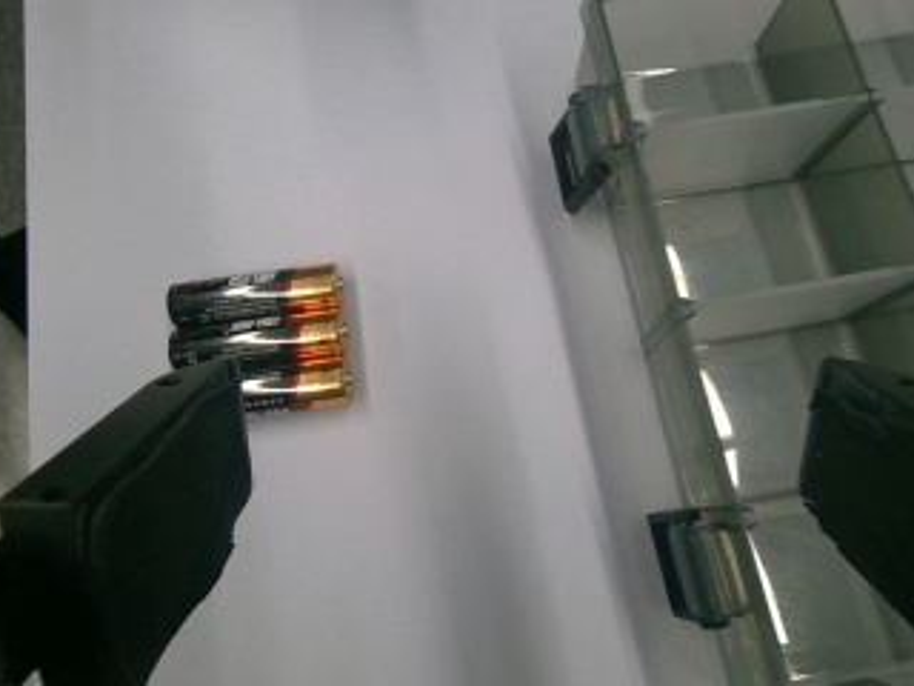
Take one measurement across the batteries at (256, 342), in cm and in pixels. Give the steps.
Actual span ≈ 5.0 cm
Opposite edges: (169, 351), (348, 333)
Apparent span = √((348 - 169)² + (351 - 333)²) = 180 px
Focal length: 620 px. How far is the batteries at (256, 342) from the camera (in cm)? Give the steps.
Depth = focal length × actual span / apparent span = 620 × 5.0 / 180 = 17.2 cm
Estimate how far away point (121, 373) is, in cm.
18.6
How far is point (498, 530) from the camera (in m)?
0.174
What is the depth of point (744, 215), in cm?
19.7
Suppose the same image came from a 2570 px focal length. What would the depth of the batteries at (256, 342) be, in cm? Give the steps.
Depth = focal length × actual span / apparent span = 2570 × 5.0 / 180 = 71.4 cm
